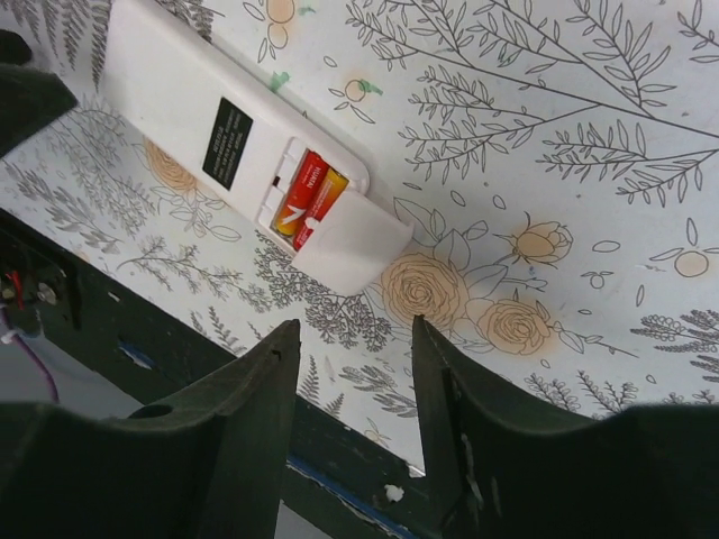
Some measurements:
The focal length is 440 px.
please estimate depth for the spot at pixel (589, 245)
Approximately 15.5 centimeters.
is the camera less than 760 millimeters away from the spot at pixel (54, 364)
Yes.
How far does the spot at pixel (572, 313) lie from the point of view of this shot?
Approximately 16.9 centimeters.
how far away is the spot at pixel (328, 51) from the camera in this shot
Approximately 16.7 centimeters.
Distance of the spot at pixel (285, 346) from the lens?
Approximately 12.0 centimeters.
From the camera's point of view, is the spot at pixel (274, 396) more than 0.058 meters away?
Yes.
